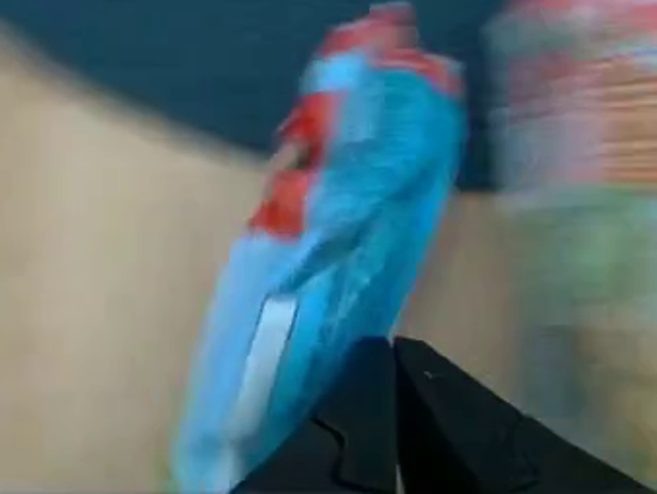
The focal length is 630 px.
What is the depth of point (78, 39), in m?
0.139
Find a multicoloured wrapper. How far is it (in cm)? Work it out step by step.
Position in the image: (315, 281)
Opposite edges: (248, 230), (406, 295)
Apparent size = sqrt((406 - 248)^2 + (295 - 230)^2) = 171 px
Actual size ≈ 3.0 cm
Distance = focal length * actual size / apparent size = 630 * 3.0 / 171 = 11.1 cm
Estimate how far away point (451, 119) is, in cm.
11.7
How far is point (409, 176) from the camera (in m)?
0.110
